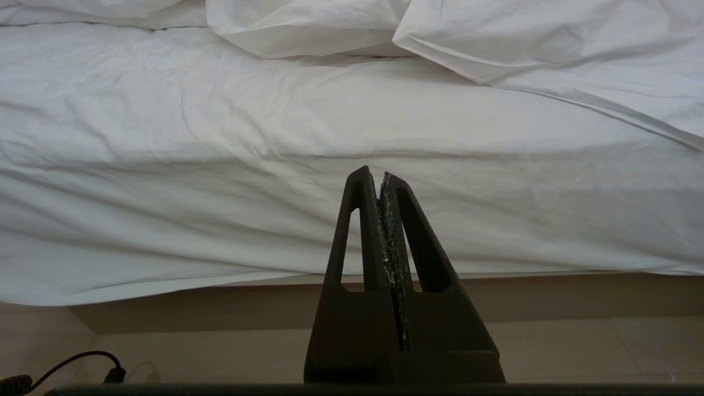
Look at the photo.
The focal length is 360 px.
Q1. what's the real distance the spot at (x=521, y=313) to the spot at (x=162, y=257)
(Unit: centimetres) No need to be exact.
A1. 75

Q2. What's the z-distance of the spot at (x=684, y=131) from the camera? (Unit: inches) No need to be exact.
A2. 16

